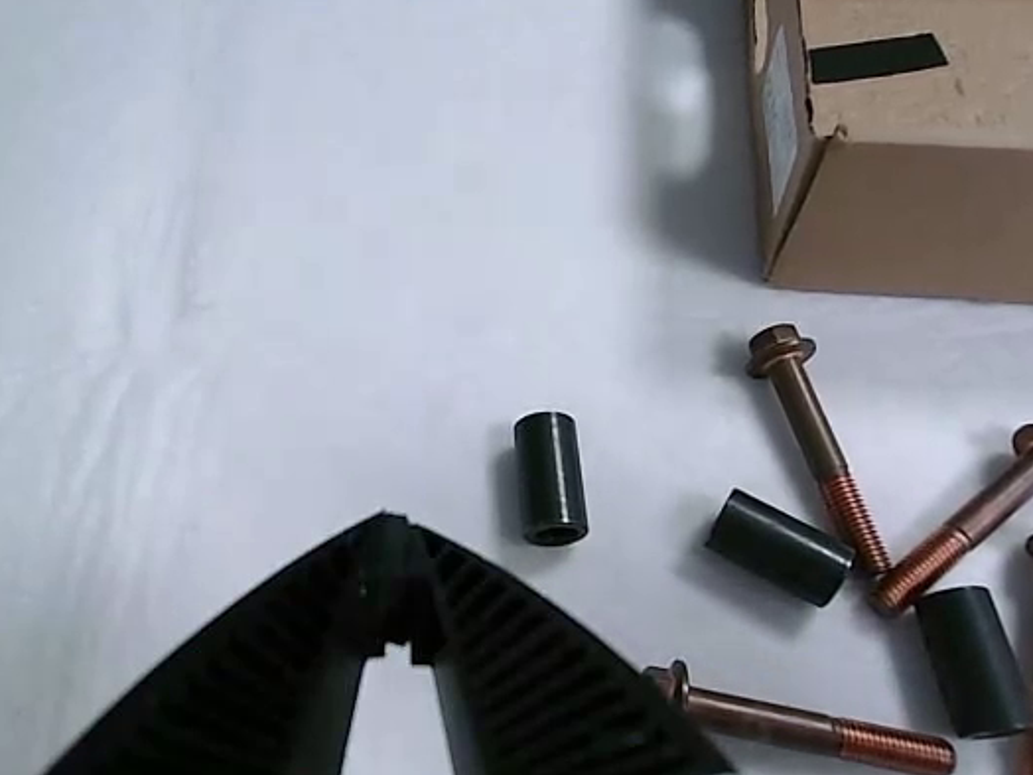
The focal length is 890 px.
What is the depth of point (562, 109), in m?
0.34
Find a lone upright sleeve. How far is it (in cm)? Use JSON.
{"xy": [550, 478], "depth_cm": 24.7}
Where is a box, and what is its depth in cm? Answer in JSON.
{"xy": [927, 202], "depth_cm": 24.7}
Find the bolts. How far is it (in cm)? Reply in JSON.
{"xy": [819, 446], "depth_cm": 25.1}
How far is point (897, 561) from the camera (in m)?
0.24
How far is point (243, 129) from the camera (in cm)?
34.5
